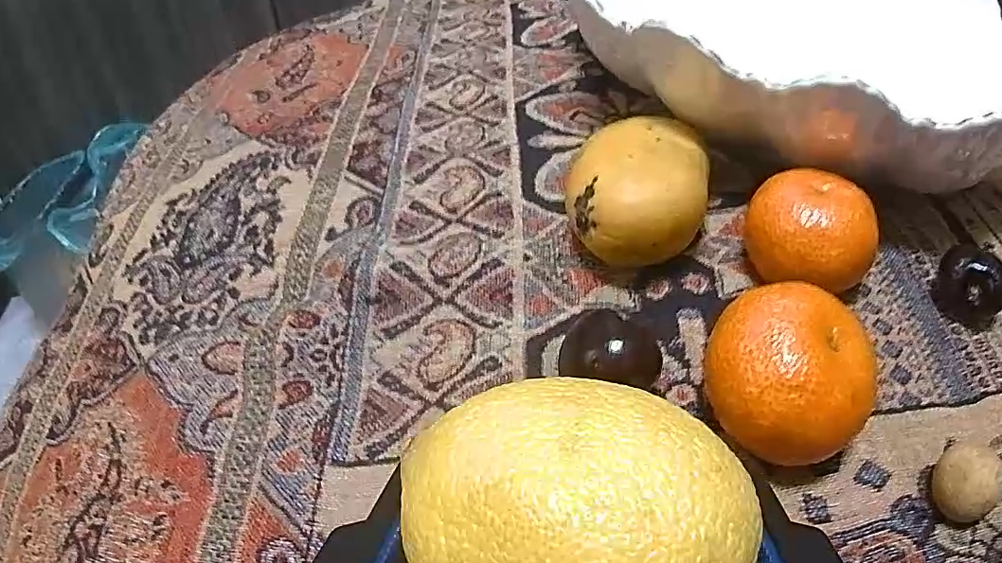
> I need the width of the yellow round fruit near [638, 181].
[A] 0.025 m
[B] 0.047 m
[B]
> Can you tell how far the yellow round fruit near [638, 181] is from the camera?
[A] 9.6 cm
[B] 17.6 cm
[B]
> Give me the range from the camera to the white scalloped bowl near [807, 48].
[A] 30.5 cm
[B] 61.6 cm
[A]
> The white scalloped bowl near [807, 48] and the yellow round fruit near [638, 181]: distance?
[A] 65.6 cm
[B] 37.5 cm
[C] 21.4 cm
[C]
